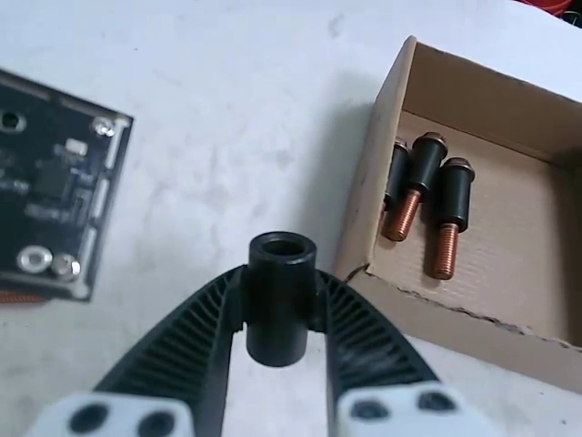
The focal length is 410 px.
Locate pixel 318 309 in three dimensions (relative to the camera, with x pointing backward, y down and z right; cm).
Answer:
(-12.1, 2.7, 0.5)

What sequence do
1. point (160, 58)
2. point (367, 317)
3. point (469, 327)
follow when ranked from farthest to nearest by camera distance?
1. point (160, 58)
2. point (469, 327)
3. point (367, 317)

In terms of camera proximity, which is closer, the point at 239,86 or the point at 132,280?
the point at 132,280

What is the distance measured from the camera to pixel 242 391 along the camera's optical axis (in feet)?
0.558

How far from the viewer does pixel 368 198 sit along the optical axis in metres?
0.179

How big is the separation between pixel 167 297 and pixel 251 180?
0.248 feet

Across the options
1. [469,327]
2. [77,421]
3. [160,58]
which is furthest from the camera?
[160,58]

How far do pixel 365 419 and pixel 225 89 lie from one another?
22.0 centimetres

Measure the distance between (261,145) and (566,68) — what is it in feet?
0.890

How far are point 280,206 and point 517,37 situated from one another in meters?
0.271

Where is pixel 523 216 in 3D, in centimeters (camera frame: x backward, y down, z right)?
(-24.3, -0.2, 13.2)

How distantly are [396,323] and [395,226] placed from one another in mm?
53

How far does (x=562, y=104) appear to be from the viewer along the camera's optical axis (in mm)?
235

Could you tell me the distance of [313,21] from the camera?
301 millimetres

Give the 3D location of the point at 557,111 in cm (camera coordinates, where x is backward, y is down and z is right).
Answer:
(-23.9, -6.2, 15.0)

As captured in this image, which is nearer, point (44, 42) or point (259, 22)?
point (44, 42)

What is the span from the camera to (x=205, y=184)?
8.52 inches

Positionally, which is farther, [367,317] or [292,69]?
[292,69]

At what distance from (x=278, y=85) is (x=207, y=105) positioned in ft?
0.160

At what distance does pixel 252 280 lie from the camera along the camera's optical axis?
0.401 ft

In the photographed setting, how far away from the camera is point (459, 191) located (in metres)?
0.222

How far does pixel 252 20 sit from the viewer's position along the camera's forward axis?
289 millimetres

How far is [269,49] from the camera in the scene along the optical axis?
0.910ft
